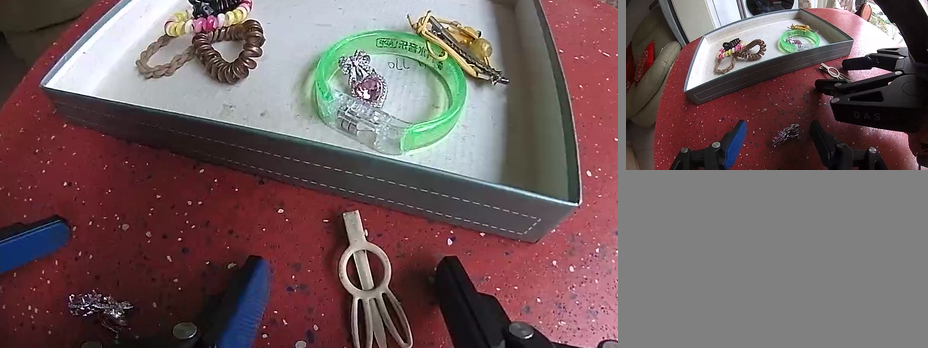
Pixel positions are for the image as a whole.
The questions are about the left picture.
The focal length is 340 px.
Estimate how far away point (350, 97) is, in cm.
15.1
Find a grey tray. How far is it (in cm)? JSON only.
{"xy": [273, 155], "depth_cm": 12.6}
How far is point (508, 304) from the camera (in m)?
0.12
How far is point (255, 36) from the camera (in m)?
0.16
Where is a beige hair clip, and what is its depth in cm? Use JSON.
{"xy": [372, 294], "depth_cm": 11.7}
